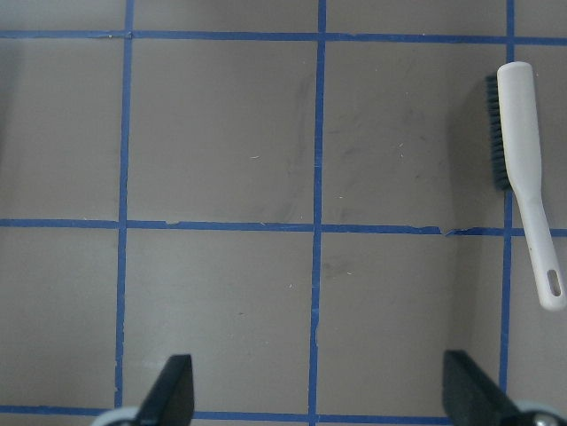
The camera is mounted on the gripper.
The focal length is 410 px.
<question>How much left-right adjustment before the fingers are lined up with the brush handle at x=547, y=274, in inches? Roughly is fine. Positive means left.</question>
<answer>-10</answer>
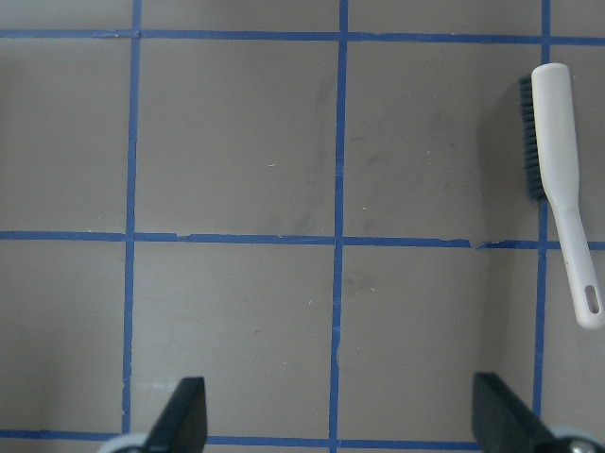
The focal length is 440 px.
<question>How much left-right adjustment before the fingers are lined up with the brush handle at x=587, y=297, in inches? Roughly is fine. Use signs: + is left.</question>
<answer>-10</answer>
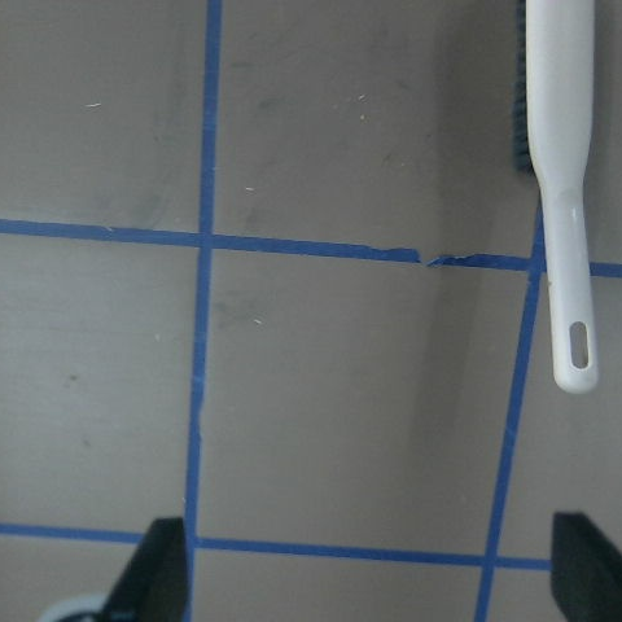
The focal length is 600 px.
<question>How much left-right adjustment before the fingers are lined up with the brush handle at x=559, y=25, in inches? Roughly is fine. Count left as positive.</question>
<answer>-5</answer>
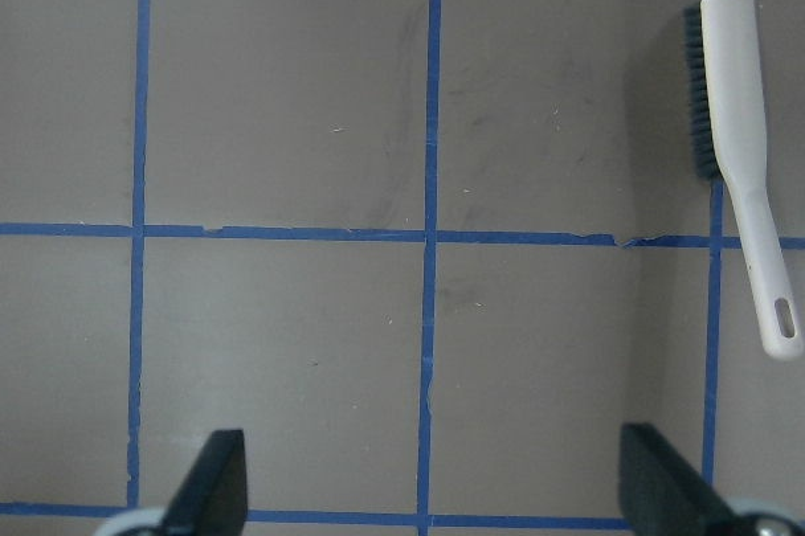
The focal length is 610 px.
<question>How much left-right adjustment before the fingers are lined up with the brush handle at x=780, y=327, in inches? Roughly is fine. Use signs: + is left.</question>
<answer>-10</answer>
